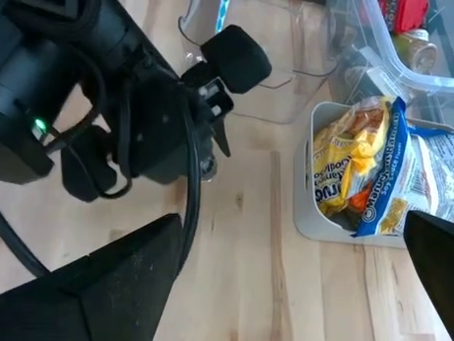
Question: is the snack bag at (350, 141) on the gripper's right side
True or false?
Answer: true

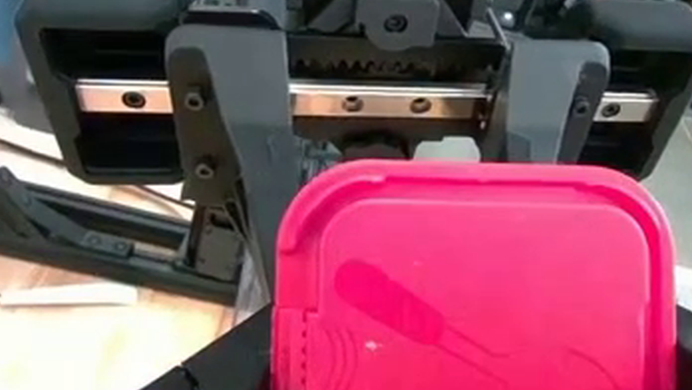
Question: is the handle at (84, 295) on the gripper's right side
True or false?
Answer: false

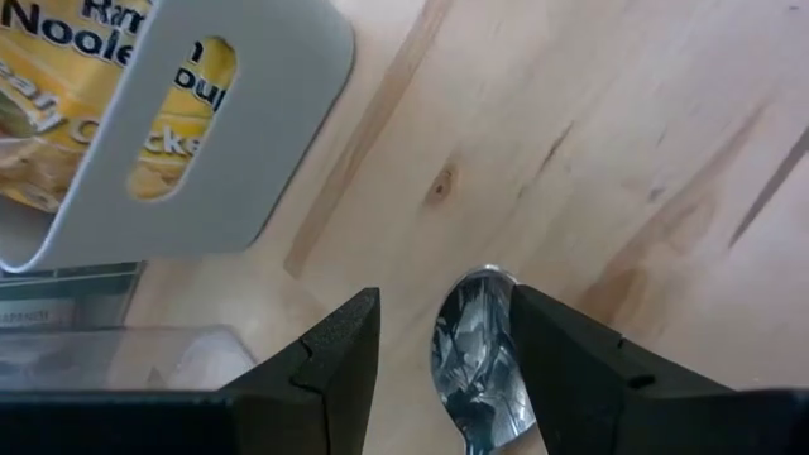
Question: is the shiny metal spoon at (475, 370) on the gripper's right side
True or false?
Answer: true

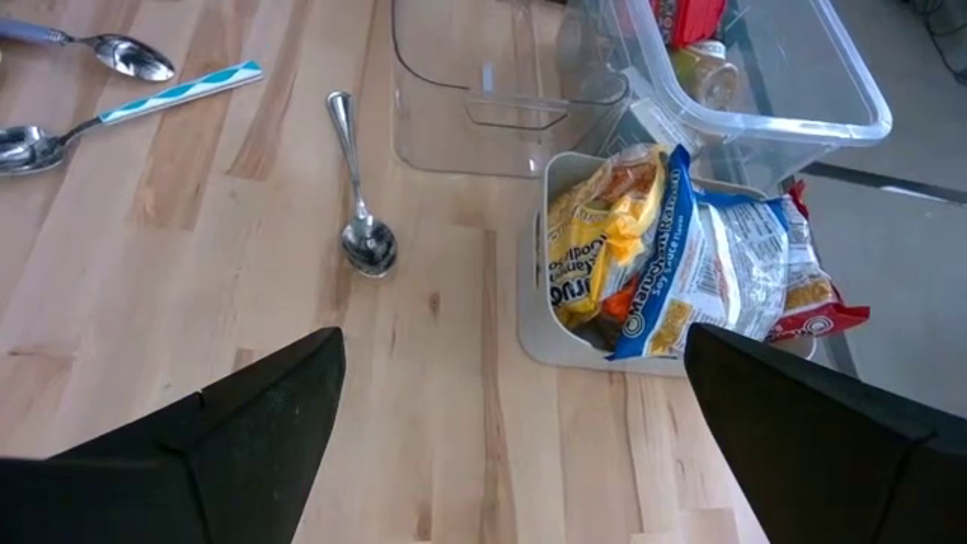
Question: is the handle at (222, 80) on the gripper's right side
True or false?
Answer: false

